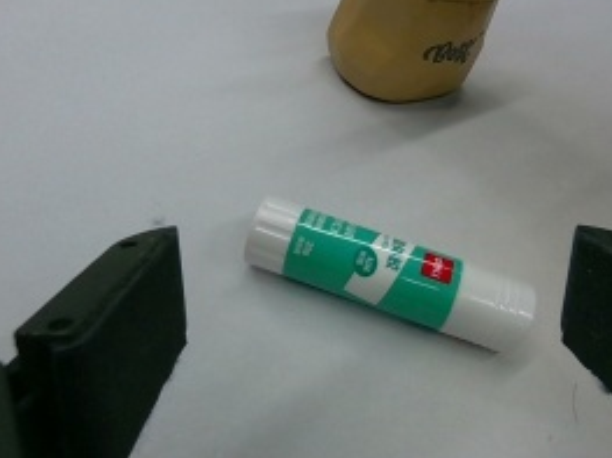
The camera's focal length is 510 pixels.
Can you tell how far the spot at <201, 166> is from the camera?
Depth: 215 millimetres.

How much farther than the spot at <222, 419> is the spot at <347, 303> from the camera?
by 33 millimetres

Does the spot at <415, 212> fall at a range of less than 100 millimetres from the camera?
no

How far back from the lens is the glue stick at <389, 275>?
Approximately 162 millimetres.

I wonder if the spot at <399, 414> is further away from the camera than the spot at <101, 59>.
no

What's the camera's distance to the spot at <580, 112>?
The spot at <580, 112> sits about 298 millimetres away.

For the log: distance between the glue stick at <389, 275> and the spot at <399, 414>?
Close to 43 millimetres.

